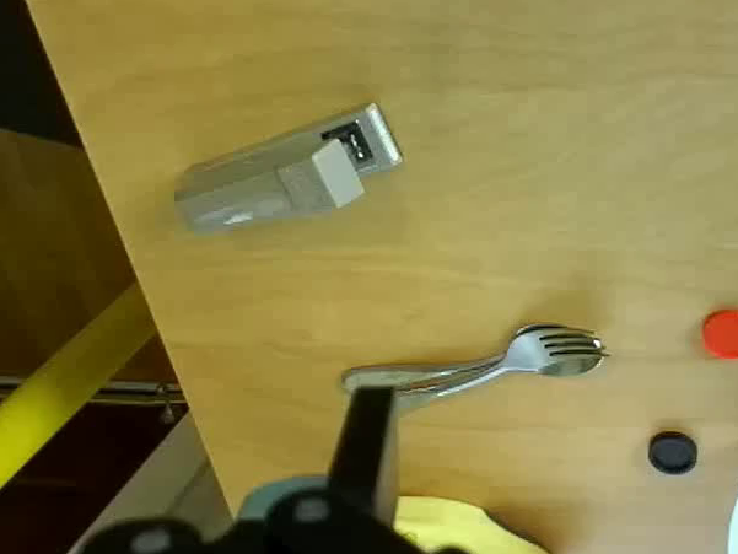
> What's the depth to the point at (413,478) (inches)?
26.3 inches
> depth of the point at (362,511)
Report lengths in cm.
11.5 centimetres
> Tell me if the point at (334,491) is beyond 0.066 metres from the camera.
yes
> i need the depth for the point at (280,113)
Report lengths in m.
0.547 metres
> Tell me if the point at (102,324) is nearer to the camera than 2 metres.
yes
